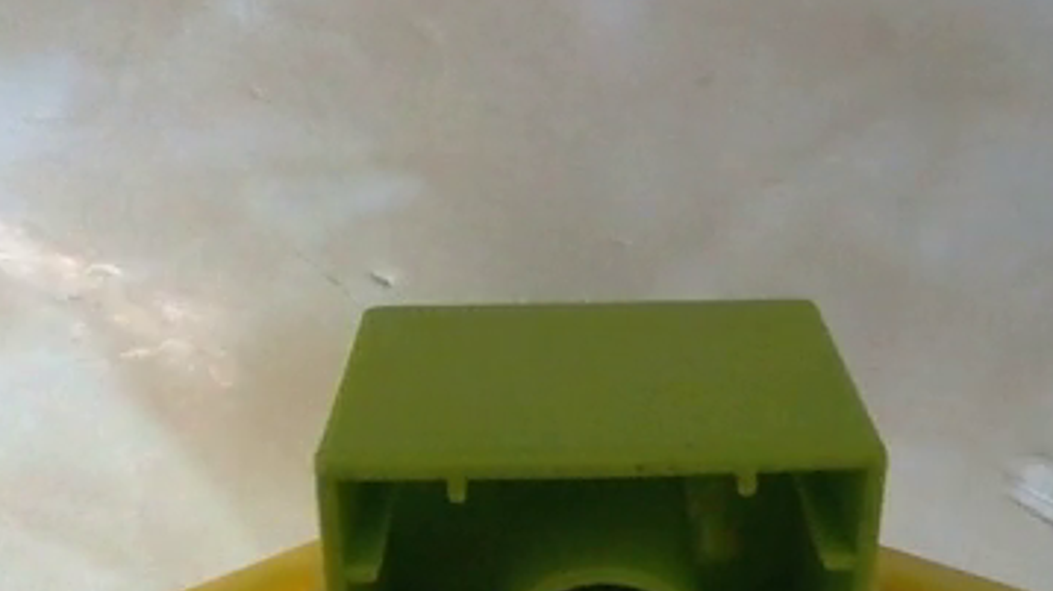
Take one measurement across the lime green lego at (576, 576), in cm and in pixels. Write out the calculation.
Real span ≈ 3.2 cm
Opposite edges: (327, 576), (872, 576)
Span in the image = 872 - 327 = 545 px
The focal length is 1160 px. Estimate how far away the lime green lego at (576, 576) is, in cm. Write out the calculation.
Depth = focal length · real span / span in the image = 1160 · 3.2 / 545 = 6.8 cm
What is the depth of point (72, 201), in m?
0.104
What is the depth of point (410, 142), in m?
0.106
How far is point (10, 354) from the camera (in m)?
0.108
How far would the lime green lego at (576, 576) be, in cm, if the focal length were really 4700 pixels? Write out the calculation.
Depth = focal length · real span / span in the image = 4700 · 3.2 / 545 = 27.6 cm
